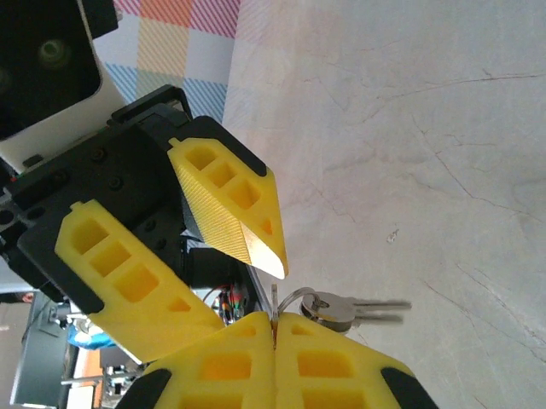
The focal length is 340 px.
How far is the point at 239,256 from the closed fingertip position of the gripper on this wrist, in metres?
0.052

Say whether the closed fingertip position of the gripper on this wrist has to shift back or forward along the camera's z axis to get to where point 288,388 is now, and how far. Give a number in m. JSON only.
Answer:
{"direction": "back", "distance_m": 0.036}

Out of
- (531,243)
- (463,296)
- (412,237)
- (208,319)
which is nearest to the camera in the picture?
(208,319)

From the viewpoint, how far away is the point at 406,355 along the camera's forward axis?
0.178m

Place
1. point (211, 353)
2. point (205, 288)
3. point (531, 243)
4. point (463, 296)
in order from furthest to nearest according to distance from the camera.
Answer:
point (205, 288) → point (463, 296) → point (531, 243) → point (211, 353)

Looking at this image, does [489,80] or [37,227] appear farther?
[489,80]

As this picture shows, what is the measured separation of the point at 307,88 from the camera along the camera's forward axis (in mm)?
308

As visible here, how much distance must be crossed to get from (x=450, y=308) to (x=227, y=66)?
0.630 meters

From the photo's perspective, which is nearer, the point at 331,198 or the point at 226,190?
the point at 226,190

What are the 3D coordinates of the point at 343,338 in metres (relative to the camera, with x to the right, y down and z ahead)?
(0.016, 0.029, 0.074)

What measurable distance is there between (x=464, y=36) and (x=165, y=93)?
14.2 centimetres

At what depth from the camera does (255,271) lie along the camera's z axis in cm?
42.0

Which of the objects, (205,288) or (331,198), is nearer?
(331,198)

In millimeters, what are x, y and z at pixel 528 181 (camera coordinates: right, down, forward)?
(98, -9, 126)

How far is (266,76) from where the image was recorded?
0.418 metres

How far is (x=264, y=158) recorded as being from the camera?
16.08 inches

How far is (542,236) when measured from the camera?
0.395ft

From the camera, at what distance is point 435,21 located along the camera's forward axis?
17.1 centimetres

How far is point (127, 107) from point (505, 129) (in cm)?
16.0

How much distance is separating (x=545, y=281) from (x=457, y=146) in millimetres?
67

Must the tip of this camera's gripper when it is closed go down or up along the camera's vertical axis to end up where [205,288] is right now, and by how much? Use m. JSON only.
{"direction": "down", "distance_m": 0.081}

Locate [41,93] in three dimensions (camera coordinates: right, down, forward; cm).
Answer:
(-7.4, -3.6, 10.7)

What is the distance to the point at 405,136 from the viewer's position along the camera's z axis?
187 mm

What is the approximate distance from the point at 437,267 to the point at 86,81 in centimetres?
17.1

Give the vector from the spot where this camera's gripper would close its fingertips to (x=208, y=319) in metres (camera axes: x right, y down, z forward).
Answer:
(-0.020, 0.000, 0.009)

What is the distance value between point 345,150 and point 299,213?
0.086 m

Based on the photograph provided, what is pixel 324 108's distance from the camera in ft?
0.907
